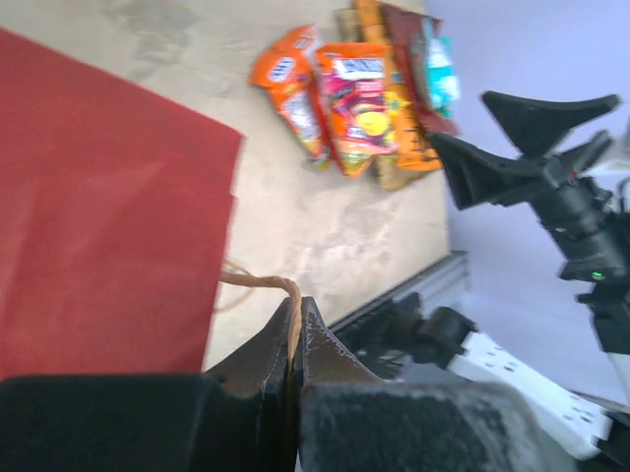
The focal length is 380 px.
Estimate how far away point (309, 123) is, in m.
0.505
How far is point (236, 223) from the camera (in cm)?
47.7
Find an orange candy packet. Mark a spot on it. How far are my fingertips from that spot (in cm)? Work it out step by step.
Where the fingertips would meet: pixel (298, 303), depth ≈ 14.8 cm
Orange candy packet: pixel (350, 66), depth ≈ 46.7 cm
Forward = object depth - fingertip depth = 46.7 - 14.8 = 31.9 cm
Right of the fingertips ≈ 4.6 cm
Down from the fingertips ≈ -23.7 cm
Total distance = √(forward² + right² + down²) = √(31.9² + 4.6² + (-23.7)²) = 40.0 cm
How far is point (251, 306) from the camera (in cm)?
49.9
